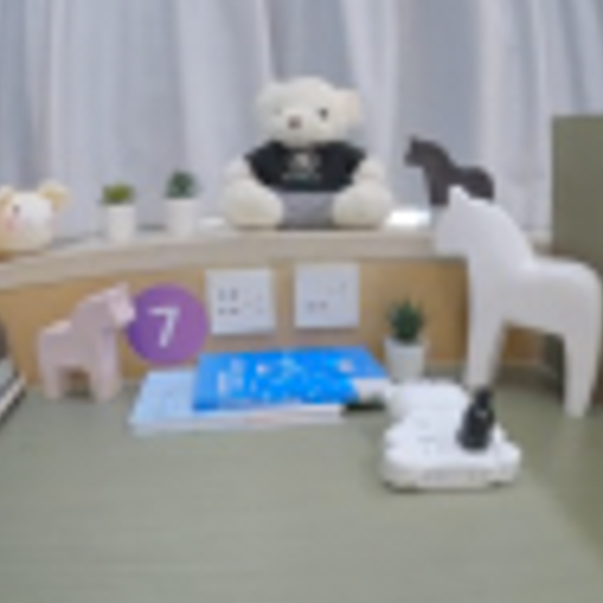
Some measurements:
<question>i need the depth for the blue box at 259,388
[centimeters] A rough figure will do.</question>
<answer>Close to 66cm.</answer>
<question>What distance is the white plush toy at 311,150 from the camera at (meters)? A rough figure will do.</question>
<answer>Somewhere near 0.82m.</answer>
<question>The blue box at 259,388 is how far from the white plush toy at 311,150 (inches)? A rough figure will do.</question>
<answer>Approximately 15in.</answer>
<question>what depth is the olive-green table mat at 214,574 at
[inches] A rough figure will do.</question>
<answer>It's roughly 15in from the lens.</answer>
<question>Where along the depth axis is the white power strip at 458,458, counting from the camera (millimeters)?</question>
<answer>Somewhere near 478mm.</answer>
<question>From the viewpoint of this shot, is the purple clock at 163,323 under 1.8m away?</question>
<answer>Yes</answer>
